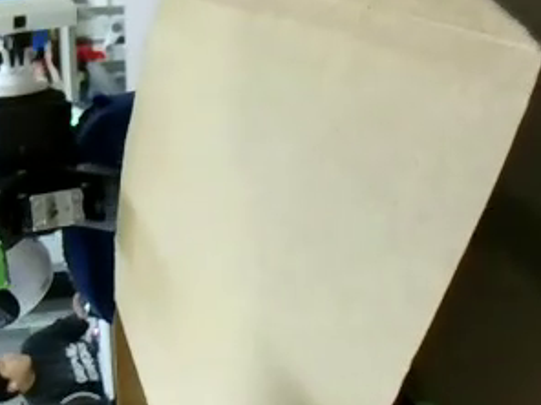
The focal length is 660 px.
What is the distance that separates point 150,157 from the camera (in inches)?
11.04

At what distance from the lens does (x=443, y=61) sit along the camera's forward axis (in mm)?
116

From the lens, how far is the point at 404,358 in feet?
0.376

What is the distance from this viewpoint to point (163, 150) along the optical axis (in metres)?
0.265

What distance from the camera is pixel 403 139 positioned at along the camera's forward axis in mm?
124

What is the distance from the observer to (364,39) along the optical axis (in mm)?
138

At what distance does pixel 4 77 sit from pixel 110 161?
14.0 centimetres

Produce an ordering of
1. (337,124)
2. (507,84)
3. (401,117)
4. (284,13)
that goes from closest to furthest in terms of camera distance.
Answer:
(507,84)
(401,117)
(337,124)
(284,13)

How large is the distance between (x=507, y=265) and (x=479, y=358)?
33mm

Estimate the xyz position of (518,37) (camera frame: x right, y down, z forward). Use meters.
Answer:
(0.040, -0.026, 0.099)

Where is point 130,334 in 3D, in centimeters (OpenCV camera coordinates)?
(-6.4, 6.1, 29.7)

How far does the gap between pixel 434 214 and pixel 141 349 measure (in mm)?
192

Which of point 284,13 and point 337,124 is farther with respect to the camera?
point 284,13

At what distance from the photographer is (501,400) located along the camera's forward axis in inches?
7.31

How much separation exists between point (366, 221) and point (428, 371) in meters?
0.115

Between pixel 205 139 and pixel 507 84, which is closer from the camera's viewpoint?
pixel 507 84

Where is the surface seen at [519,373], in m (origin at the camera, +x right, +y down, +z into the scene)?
(0.072, 0.048, 0.178)

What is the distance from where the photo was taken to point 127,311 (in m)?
0.305

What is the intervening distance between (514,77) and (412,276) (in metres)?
0.039

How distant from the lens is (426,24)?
12.0 cm

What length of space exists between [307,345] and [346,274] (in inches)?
0.84

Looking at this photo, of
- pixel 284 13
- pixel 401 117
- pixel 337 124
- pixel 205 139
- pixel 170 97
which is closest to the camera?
pixel 401 117

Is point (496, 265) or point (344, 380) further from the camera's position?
point (496, 265)
